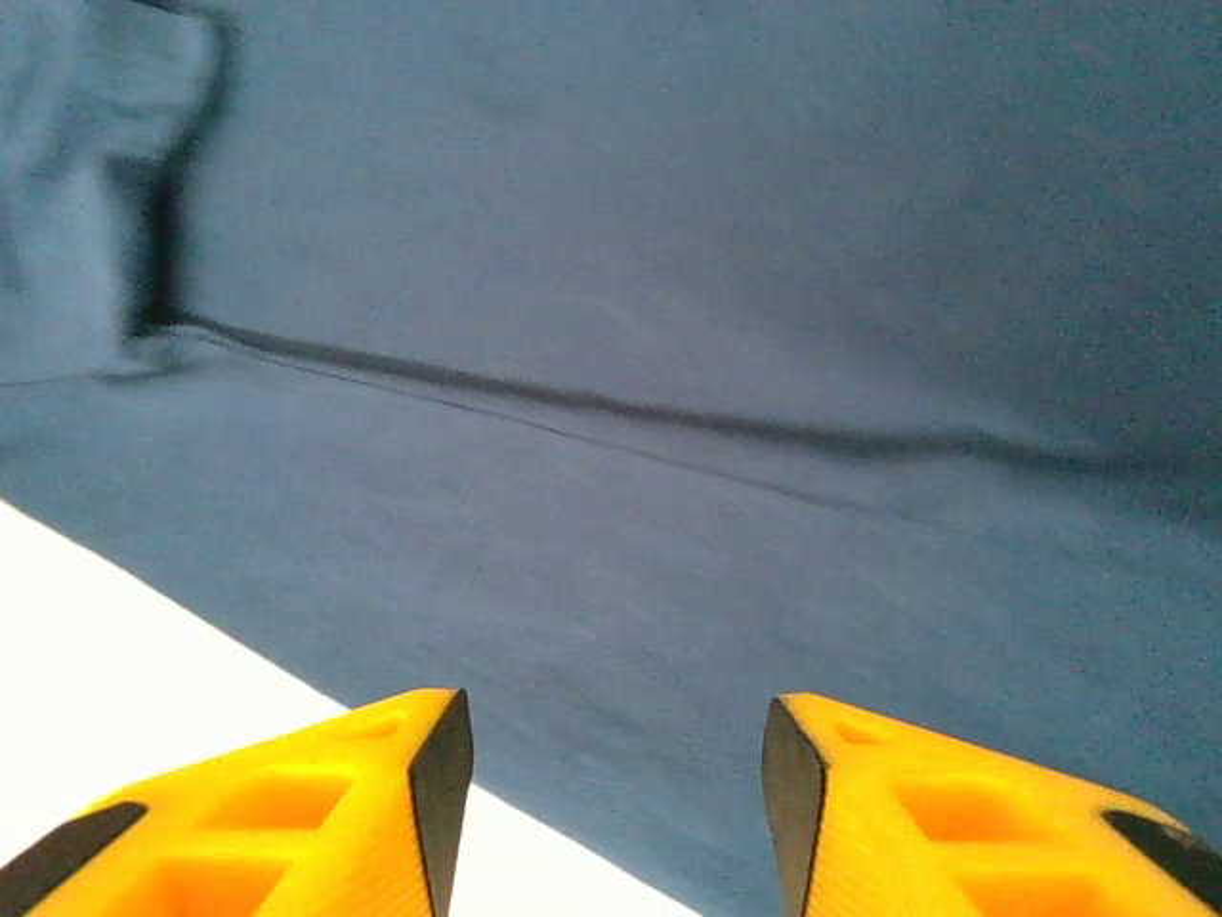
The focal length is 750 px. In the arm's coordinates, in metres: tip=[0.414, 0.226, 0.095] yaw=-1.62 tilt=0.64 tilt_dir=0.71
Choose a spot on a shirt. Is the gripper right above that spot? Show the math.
Shirt: pixel (726, 383)
Going straight down, the gripper lands at: (774, 612)
Gap right in the image: about -0.011 m
Gap up in the image: about 0.049 m
Image right, in the arm's axes = (cos(yaw), sin(yaw)) = (cos(-1.62), sin(-1.62)) = (-0.049, -0.999)
Image up, in the arm's axes = (-sin(yaw), cos(yaw)) = (0.999, -0.049)
Move = gap right * image right + gap up * image up = -0.011 * (-0.049, -0.999) + 0.049 * (0.999, -0.049) = (0.049, 0.009) m
Target = tip + move = (0.414, 0.226) + (0.049, 0.009) = (0.463, 0.235) m
Length of the move = sqrt(0.049^2 + 0.009^2) = 0.050 m
Lined up (within 0.02 m)? 0.050 >= 0.02, so no
